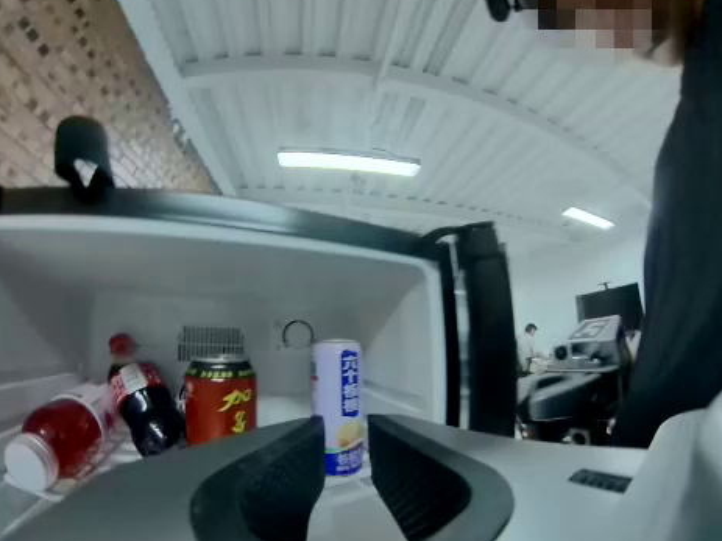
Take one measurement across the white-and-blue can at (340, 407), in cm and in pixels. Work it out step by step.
Physical size ~ 4.8 cm
Opposite edges: (315, 409), (360, 406)
Size in pixels = sqrt((360 - 315)**2 + (409 - 406)**2) = 45 px
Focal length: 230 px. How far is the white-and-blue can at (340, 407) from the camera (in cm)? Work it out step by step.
Depth = focal length * physical size / size in pixels = 230 * 4.8 / 45 = 24.5 cm
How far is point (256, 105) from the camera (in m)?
1.605
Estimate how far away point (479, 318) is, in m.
0.181
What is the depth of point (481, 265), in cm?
18.1
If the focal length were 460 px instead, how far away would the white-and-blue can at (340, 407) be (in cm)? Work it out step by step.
Depth = focal length * physical size / size in pixels = 460 * 4.8 / 45 = 49.1 cm
